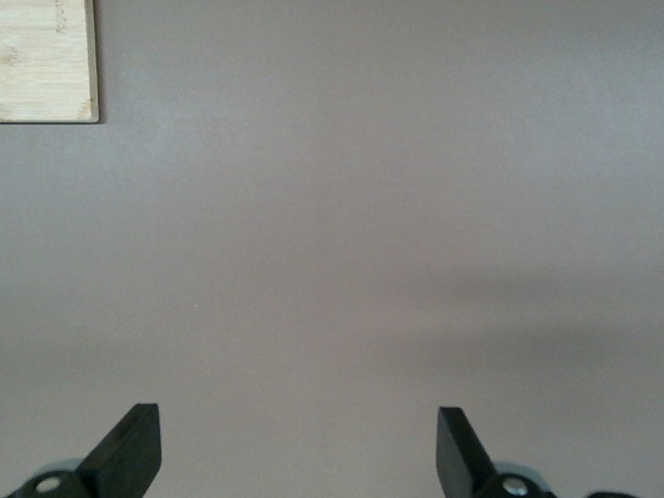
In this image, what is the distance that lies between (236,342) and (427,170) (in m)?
0.29

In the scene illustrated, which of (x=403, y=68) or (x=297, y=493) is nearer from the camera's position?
(x=403, y=68)

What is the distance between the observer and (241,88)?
19.72 inches

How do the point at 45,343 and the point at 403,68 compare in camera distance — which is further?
the point at 45,343

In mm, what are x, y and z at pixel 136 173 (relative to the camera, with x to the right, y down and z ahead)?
(-213, -82, 514)

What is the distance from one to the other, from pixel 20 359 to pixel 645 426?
0.74 meters

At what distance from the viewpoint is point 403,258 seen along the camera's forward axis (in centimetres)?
52.7

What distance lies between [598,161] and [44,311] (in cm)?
64.2

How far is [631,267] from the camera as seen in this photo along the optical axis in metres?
0.53

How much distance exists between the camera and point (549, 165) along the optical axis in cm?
51.2

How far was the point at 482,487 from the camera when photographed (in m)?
0.11

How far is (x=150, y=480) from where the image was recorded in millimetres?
142

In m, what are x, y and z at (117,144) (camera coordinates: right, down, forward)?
(-0.232, -0.113, 0.509)

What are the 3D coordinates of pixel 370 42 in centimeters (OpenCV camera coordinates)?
(4.1, -21.8, 49.4)

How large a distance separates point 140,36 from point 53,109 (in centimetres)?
12.0

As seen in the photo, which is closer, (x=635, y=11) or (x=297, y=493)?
(x=635, y=11)

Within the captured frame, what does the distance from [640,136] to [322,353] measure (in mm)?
425

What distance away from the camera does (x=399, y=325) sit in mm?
538

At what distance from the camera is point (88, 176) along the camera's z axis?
0.51m

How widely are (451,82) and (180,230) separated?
0.34 m

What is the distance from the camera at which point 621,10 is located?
0.49 meters
